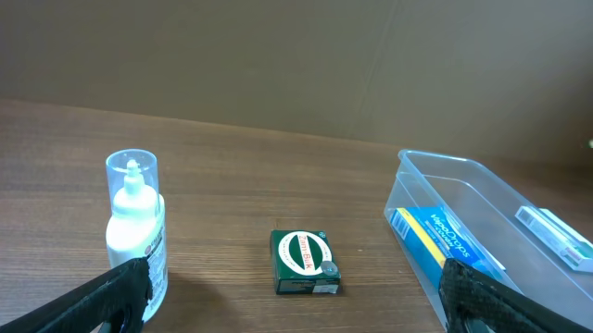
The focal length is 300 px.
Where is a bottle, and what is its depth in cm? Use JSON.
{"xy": [136, 232], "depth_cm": 19.5}
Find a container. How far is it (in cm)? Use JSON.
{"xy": [443, 181], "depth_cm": 42.6}
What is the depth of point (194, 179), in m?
0.42
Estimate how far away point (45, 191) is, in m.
0.34
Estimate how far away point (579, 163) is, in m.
0.82
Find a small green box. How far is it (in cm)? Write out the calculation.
Pixel: (303, 265)
Edge pixels: (272, 262), (334, 262)
Size in the image = 334 - 272 = 62 px
Physical size ≈ 6.1 cm
Distance = focal length · physical size / size in the image = 300 · 6.1 / 62 = 29.5 cm
